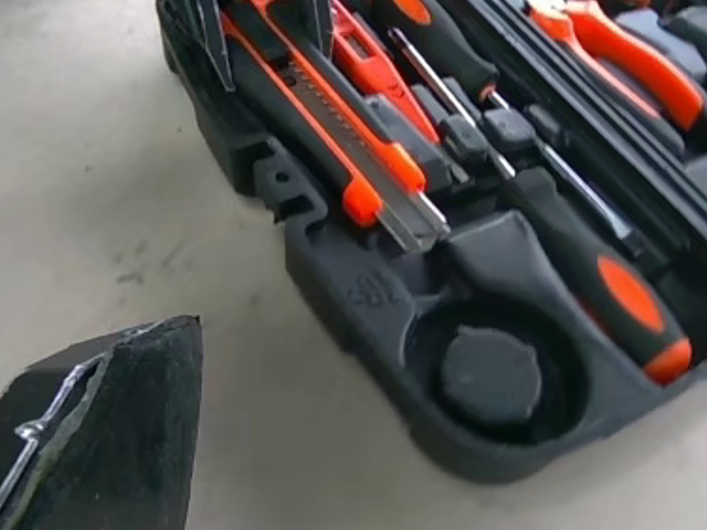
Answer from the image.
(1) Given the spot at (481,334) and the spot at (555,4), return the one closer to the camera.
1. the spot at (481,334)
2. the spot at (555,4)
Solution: 1. the spot at (481,334)
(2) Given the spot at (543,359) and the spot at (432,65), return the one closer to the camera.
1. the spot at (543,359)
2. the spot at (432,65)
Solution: 1. the spot at (543,359)
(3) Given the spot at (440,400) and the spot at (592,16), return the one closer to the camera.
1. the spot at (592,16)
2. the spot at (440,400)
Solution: 2. the spot at (440,400)
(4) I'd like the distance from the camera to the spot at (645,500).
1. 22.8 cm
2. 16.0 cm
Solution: 1. 22.8 cm
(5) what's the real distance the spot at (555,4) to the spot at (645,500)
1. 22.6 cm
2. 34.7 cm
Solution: 1. 22.6 cm
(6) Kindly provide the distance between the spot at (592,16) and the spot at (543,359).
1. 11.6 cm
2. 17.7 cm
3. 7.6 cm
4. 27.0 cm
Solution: 2. 17.7 cm
